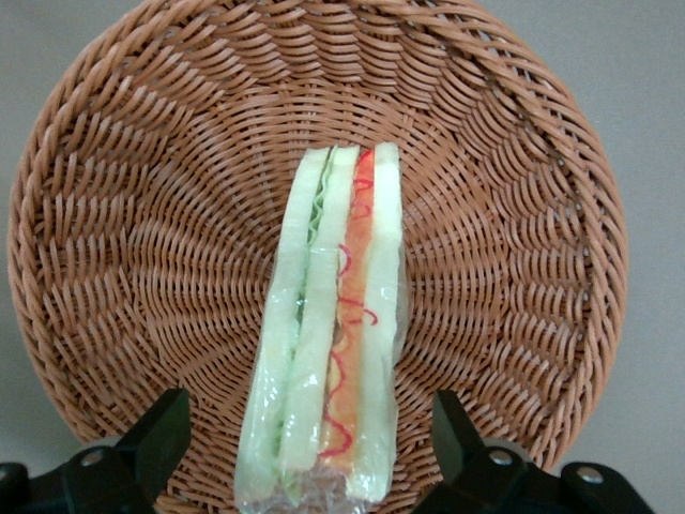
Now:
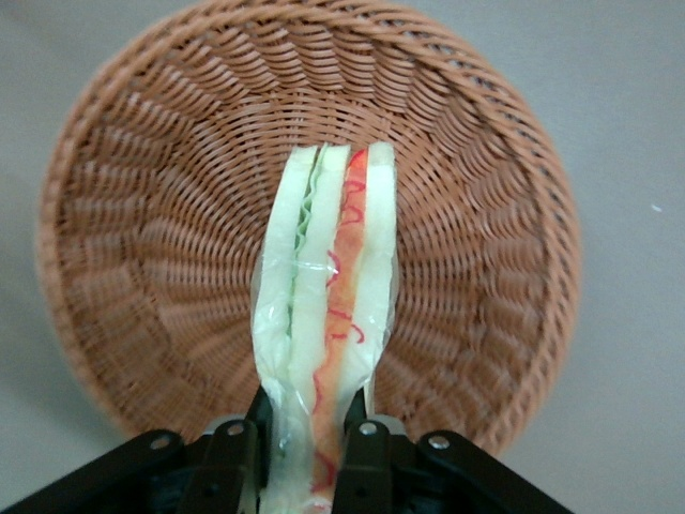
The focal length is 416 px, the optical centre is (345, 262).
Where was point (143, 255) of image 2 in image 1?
[131, 260]
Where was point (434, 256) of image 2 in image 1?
[456, 268]
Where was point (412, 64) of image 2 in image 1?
[445, 53]
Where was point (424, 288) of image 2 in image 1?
[444, 303]
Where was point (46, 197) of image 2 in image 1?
[21, 192]
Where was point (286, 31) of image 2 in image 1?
[303, 11]
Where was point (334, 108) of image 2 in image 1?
[351, 102]
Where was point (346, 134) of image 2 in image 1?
[363, 131]
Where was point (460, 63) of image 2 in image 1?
[501, 51]
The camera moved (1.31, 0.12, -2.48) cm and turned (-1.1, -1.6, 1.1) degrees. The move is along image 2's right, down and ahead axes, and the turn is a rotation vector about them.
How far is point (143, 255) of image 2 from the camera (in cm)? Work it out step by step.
Same point in image 1: (131, 260)
Lens distortion: small
Without the rotation = (131, 260) rotated by (1.1, 1.6, -1.1) degrees = (145, 256)
Shift in x = 145 − 143 = 2 px, too small to triangulate
Depth ≈ 27.2 cm
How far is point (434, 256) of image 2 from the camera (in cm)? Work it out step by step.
Same point in image 1: (456, 268)
Lens distortion: small
Without the rotation = (456, 268) rotated by (1.1, 1.6, -1.1) degrees = (469, 258)
Shift in x = 469 − 434 = 35 px
Pixels from centre = 469 − 345 = 124 px
Depth = (focal length × move right − pixels from centre × move ahead) / shift = (416 × 1.31 − 124 × (-2.48)) / 35 = (544.96 − (-307.52)) / 35 = 852.48 / 35 = 24.4 cm
